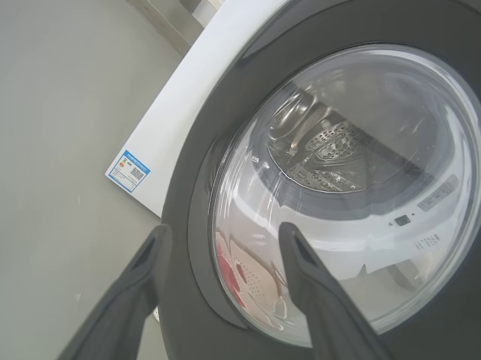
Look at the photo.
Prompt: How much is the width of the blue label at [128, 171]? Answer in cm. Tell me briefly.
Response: The breadth of the blue label at [128, 171] is about 6.8 centimetres.

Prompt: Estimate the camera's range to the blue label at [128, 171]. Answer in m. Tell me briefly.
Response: The blue label at [128, 171] has a depth from the camera of 0.614 metres.

